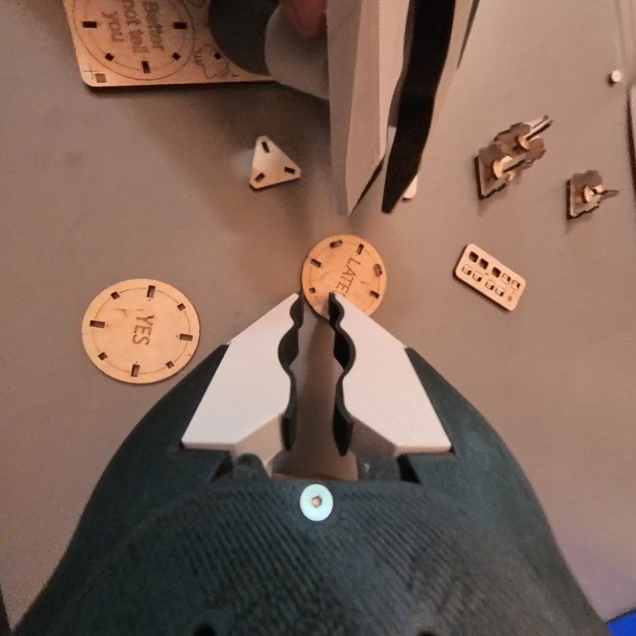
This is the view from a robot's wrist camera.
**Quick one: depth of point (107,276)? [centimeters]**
13.4cm

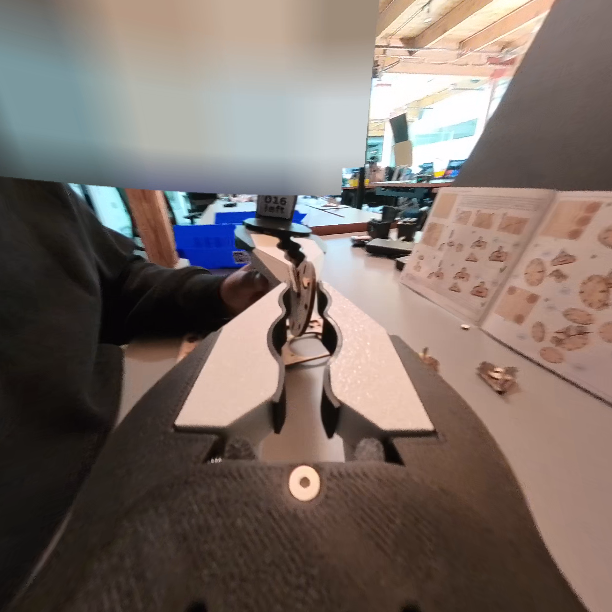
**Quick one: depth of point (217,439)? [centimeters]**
6.2cm

